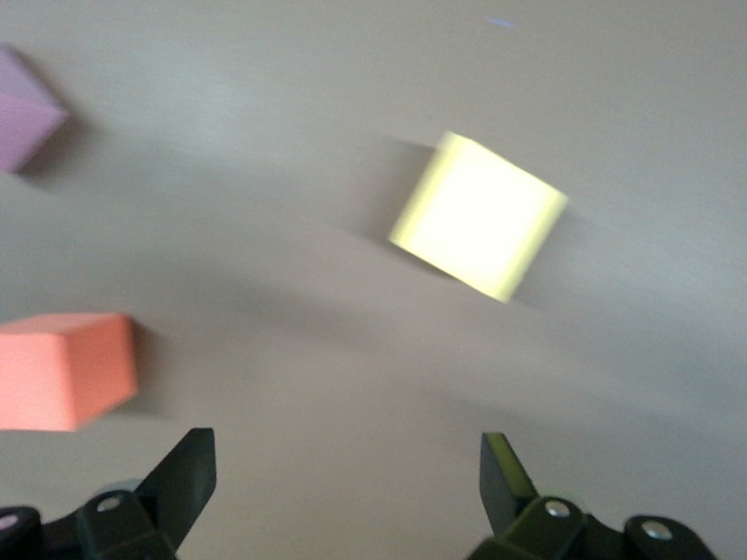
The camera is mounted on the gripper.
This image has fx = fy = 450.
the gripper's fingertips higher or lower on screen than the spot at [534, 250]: Lower
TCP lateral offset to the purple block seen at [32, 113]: Left by 8.3 inches
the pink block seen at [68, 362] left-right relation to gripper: Left
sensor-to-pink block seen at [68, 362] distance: 10.5 inches
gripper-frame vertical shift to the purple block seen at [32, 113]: Up by 6.3 inches
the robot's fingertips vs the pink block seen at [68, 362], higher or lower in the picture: Lower
